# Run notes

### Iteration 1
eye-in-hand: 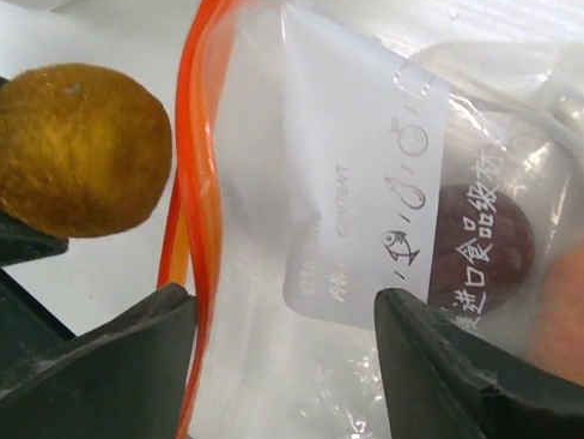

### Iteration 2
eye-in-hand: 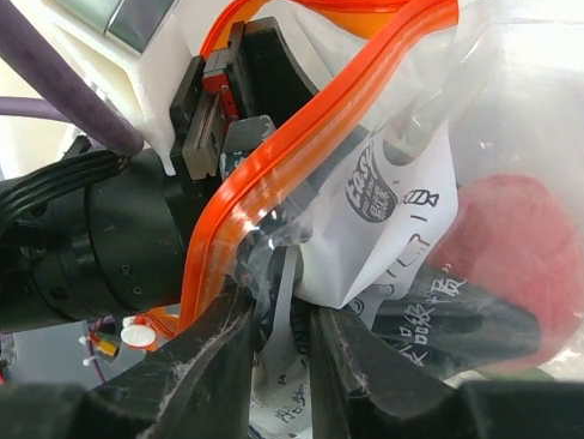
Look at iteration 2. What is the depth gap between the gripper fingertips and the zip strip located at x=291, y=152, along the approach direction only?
0.7 centimeters
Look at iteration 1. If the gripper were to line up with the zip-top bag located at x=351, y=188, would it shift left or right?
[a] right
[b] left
a
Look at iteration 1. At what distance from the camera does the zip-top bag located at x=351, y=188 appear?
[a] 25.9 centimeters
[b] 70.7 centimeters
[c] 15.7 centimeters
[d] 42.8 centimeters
c
